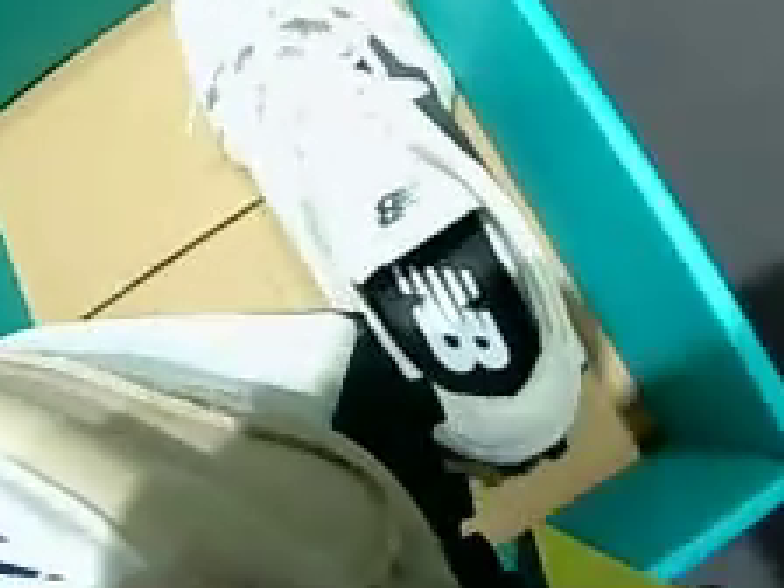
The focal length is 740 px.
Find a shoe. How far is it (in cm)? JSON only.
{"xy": [320, 85], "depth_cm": 28.5}
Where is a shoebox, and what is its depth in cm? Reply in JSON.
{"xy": [22, 173], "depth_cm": 36.3}
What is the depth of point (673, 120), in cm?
38.4
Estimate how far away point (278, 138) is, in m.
0.283
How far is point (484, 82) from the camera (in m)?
0.328
